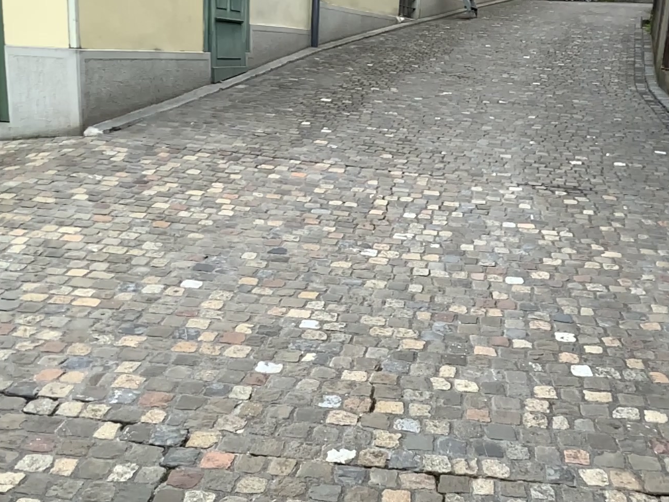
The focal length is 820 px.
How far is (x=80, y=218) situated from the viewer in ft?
15.3

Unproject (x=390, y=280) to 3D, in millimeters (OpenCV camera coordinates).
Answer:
(273, 141, 3973)

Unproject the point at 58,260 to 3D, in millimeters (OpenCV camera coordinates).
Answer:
(-1325, 50, 4046)

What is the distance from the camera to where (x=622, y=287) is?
396 cm

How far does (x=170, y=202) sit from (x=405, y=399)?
2539mm

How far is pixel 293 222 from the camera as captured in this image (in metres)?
4.72

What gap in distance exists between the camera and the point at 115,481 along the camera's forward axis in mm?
2401

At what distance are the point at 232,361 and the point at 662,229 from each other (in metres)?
2.93

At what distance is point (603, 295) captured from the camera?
3857 millimetres

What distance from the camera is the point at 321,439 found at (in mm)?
2649

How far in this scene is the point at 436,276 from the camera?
4030 mm

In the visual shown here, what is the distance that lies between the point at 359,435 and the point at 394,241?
1.92 metres

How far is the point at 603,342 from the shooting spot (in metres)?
3.38

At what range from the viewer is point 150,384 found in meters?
2.95

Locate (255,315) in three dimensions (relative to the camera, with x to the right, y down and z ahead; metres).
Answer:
(-0.34, 0.28, 3.56)
